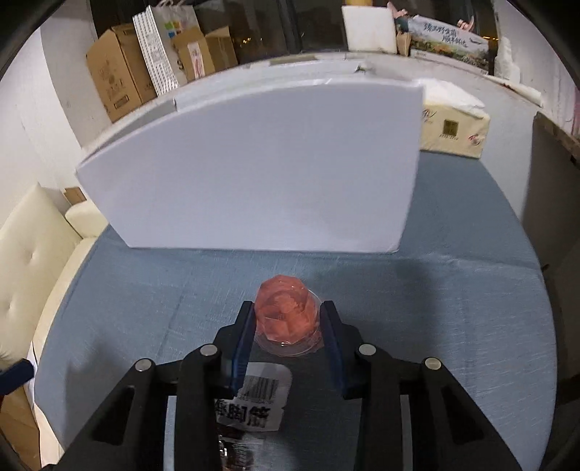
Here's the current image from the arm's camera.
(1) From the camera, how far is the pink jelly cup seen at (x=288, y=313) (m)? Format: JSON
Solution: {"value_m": 0.106}
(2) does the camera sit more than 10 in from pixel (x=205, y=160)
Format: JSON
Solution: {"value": false}
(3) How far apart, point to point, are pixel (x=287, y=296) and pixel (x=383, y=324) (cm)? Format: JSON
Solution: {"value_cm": 6.5}
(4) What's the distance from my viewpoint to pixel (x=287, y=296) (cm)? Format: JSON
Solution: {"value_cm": 11.0}
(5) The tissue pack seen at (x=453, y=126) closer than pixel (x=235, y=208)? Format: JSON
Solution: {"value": false}
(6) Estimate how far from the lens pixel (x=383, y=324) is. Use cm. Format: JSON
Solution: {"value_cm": 12.3}
